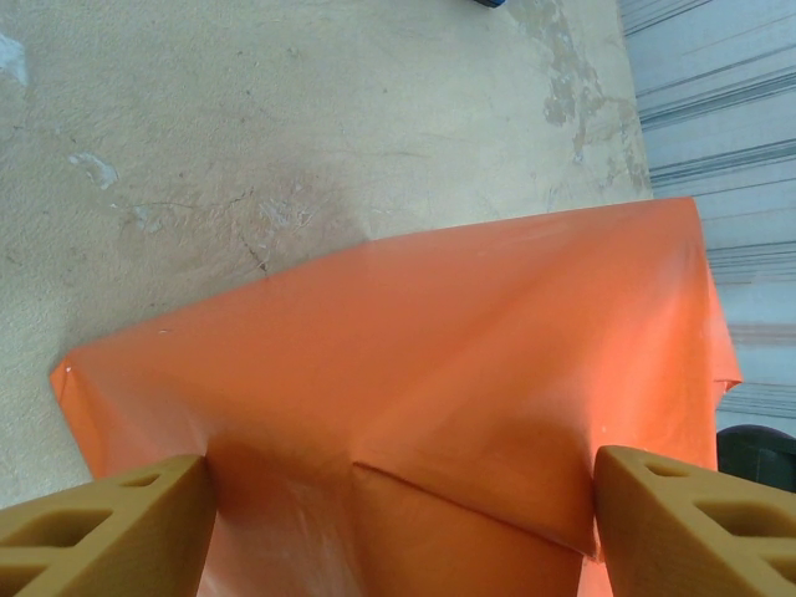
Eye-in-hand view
to point at the orange paper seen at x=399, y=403 how must the gripper move in left right and up down
Give it in cm.
0.0 to the right, 2.6 up

